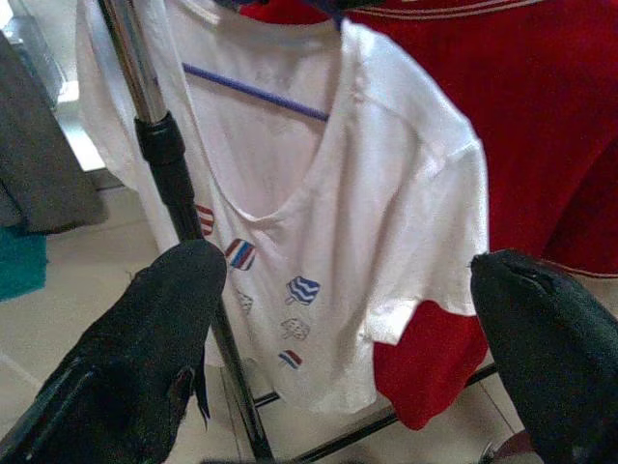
Measured from the camera, the T-shirt located at 319,193 is 360 mm away.
Relative to the camera, the spot at pixel 378,247 sits at a depth of 367 mm.
As the crow flies, the T-shirt located at 319,193 to the spot at pixel 493,326 is 277 mm.
The distance from the camera to the spot at pixel 275,30 is 299 mm.
The distance between the lens and the spot at pixel 486,301 is 98 mm.
Seen from the camera, of the spot at pixel 5,306 and the spot at pixel 493,326 the further one is the spot at pixel 5,306.
